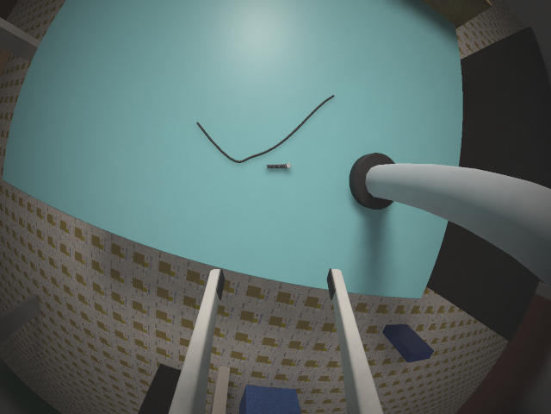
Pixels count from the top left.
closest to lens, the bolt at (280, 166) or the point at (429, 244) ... The bolt at (280, 166)
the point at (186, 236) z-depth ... 31.9cm
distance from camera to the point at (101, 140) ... 28.6cm
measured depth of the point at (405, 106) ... 32.4cm
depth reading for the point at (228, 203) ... 31.9cm
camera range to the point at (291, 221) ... 32.9cm
